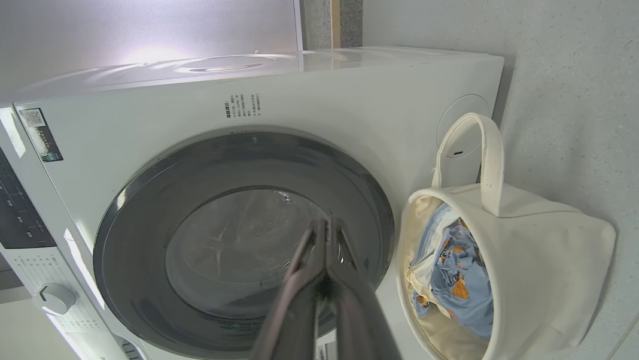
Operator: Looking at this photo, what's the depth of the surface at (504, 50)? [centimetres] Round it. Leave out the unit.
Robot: 51
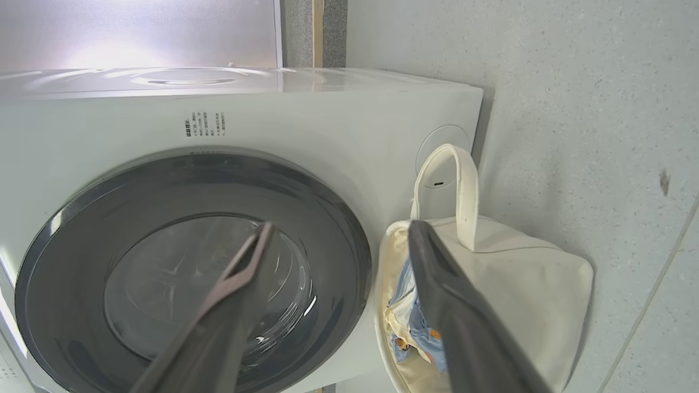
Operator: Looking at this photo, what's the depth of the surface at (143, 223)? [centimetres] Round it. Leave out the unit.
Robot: 41
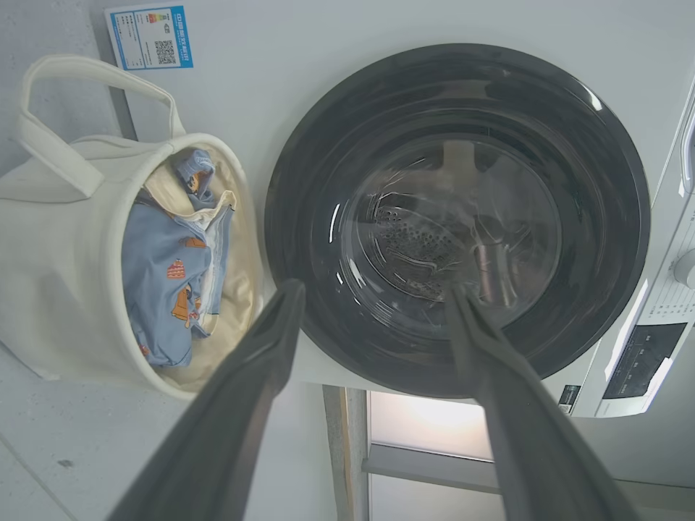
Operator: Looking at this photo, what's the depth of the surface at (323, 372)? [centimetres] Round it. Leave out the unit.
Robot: 67
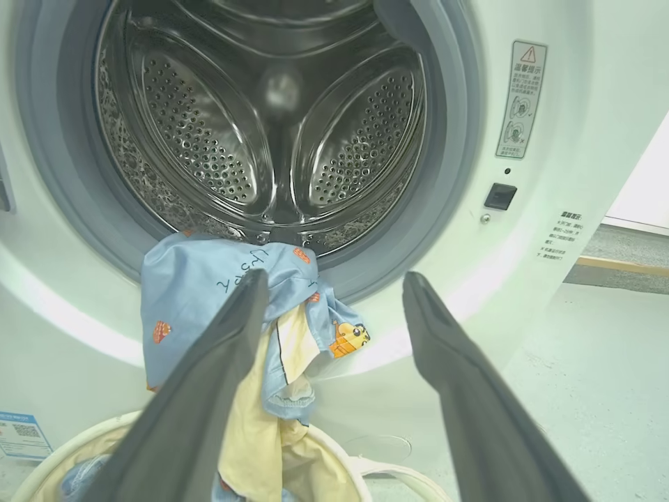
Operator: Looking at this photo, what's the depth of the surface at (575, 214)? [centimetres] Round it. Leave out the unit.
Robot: 28
